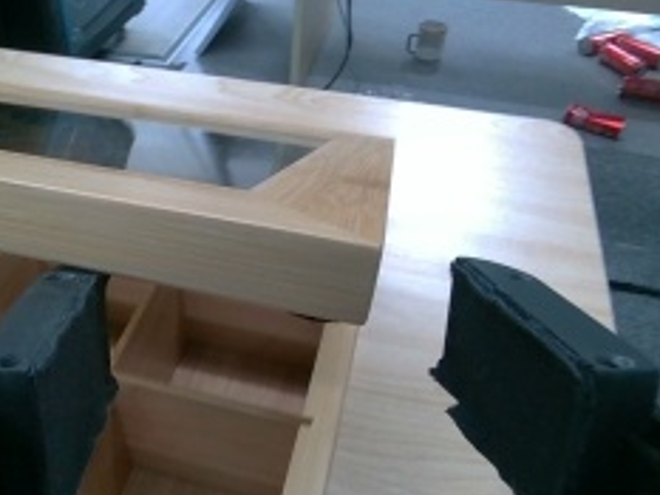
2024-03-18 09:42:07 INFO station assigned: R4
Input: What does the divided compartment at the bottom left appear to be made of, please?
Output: Light-coloured wood
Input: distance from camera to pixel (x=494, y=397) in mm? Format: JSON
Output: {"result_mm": 89}
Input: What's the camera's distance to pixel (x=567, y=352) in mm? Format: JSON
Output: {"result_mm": 76}
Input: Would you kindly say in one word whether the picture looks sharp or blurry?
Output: Blurry
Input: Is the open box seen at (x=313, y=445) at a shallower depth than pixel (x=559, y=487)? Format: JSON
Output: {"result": false}
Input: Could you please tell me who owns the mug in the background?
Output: I'm afraid the photo can't show who owns the mug.
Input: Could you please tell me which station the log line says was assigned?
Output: The log line says the assigned station was R4.
